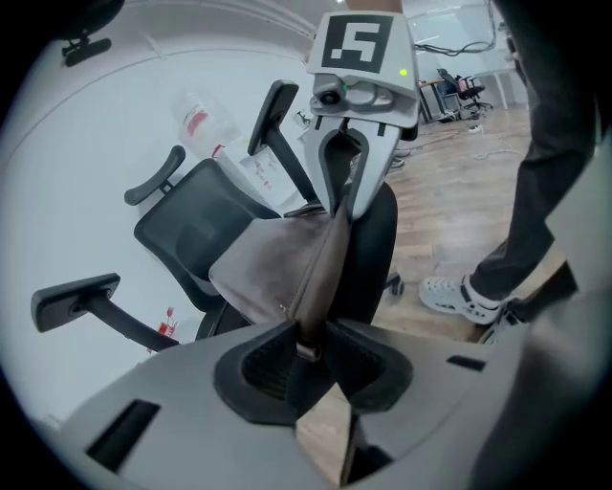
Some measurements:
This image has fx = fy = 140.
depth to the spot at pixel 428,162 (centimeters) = 96.9
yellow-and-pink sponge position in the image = Can't see any yellow-and-pink sponge
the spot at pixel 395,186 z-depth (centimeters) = 103.2
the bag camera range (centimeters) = 15.6
